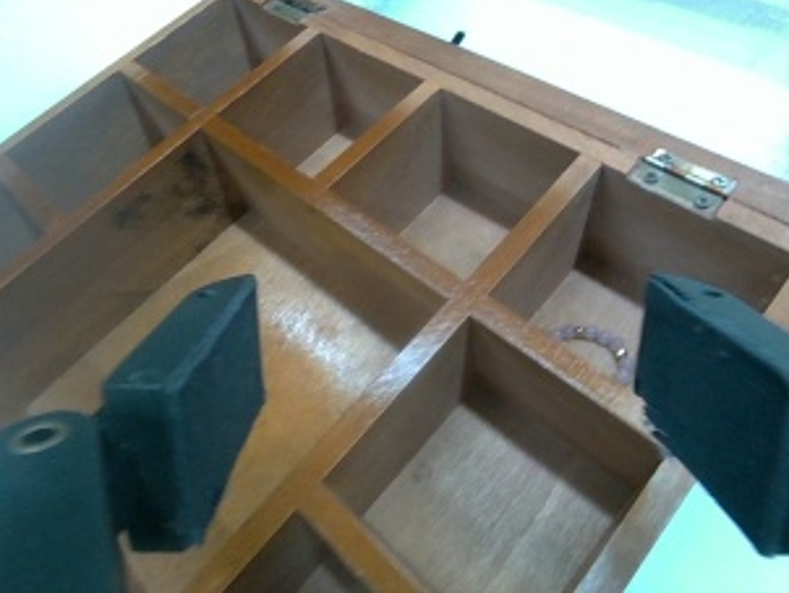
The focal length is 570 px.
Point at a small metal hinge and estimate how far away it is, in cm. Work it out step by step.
Position in the image: (693, 186)
Edges: (638, 162), (724, 199)
Span in pixels = sqrt((724 - 638)^2 + (199 - 162)^2) = 94 px
Physical span: about 2.5 cm
Depth = focal length * physical span / span in pixels = 570 * 2.5 / 94 = 15.2 cm
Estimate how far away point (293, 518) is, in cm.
13.2
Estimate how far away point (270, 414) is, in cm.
19.6
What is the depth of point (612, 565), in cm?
11.3
